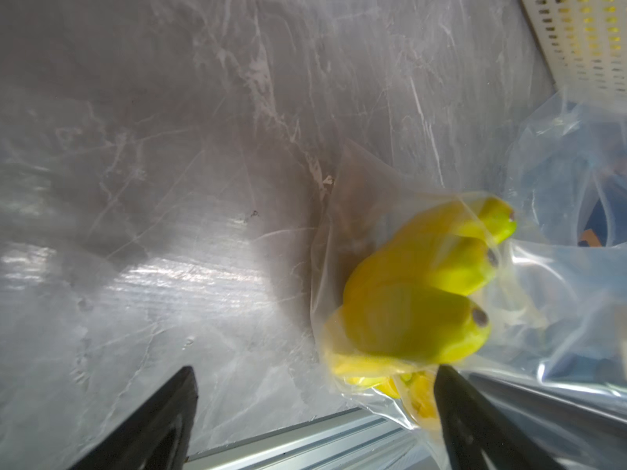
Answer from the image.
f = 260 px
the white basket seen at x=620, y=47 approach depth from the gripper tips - 17 centimeters.
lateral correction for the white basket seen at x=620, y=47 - Right.
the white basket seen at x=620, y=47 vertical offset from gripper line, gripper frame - 11 centimeters up.
